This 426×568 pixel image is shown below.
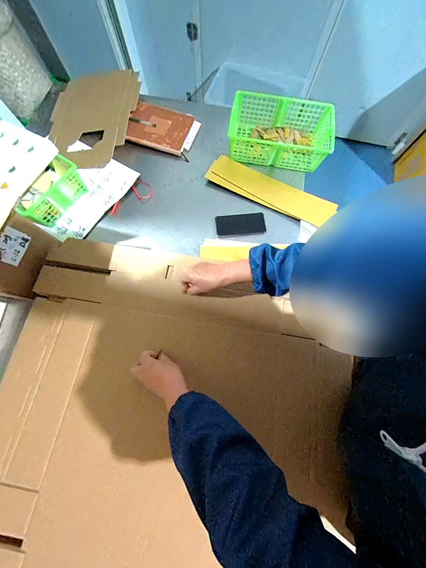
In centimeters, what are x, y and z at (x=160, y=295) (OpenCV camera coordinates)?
(-13.2, 3.0, 51.1)

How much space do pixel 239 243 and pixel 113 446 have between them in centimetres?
59.7

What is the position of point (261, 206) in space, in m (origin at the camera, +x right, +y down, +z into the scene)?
(0.161, -0.256, 0.664)

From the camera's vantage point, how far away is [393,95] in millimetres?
1453

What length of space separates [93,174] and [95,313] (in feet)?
1.677

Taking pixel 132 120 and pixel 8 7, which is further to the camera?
pixel 8 7

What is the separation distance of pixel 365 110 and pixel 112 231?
201.4 cm

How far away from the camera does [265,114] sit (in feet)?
2.359

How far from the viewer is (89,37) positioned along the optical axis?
1.281 metres

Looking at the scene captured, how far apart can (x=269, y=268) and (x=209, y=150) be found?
596 millimetres

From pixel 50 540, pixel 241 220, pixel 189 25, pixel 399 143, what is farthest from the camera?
pixel 399 143

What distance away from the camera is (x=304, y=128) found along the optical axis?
74.2 cm

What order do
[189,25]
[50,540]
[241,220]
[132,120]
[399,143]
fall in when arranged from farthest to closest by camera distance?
1. [399,143]
2. [189,25]
3. [132,120]
4. [241,220]
5. [50,540]

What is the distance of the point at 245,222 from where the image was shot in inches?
25.68

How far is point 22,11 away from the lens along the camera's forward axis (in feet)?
3.976

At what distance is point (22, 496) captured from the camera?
39.3 cm

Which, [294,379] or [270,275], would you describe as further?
[294,379]

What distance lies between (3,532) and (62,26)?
230.0 cm

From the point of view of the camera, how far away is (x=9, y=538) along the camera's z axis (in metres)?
0.376

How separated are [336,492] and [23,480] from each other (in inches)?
24.29

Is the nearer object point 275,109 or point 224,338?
point 224,338

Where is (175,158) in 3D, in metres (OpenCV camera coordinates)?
(-0.136, -0.452, 0.723)

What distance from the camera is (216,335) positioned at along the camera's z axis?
0.504m
